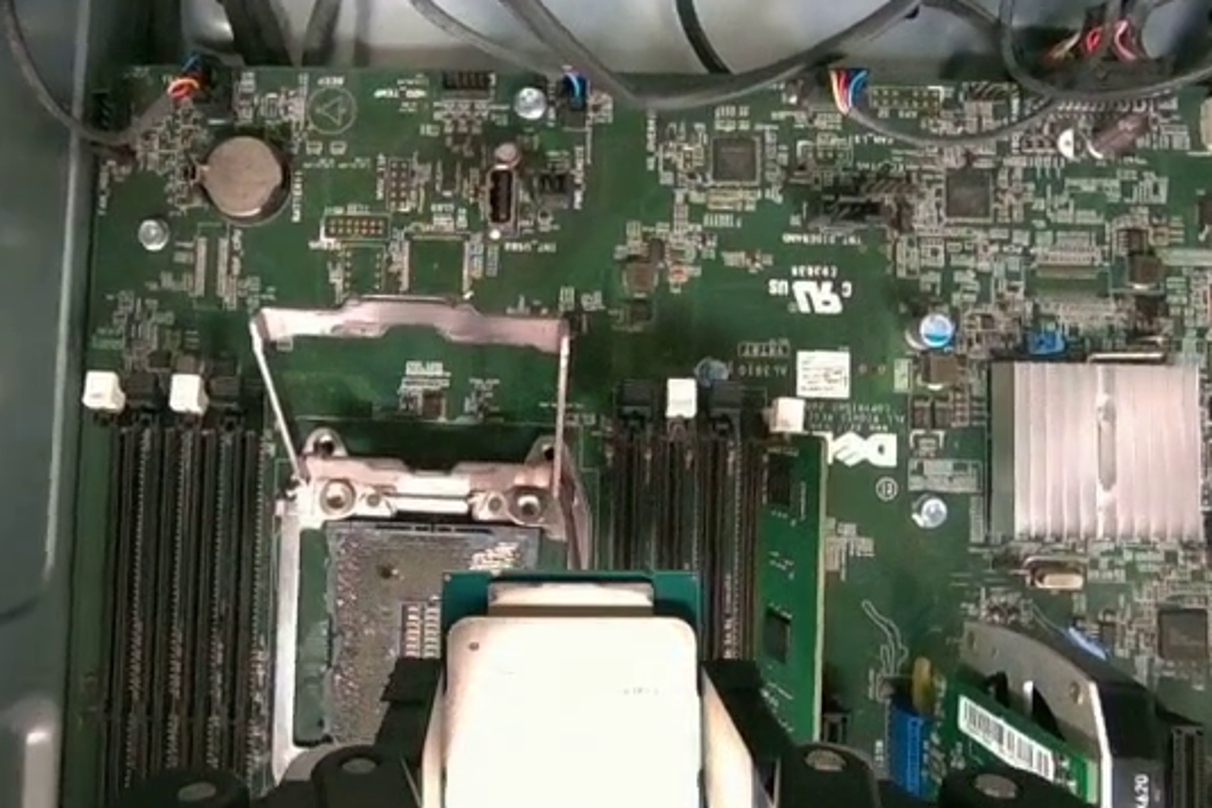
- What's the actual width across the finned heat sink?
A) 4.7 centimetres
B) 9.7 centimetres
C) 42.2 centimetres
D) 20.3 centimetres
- A) 4.7 centimetres
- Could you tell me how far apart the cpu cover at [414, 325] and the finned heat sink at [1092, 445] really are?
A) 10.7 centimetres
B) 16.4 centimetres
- B) 16.4 centimetres
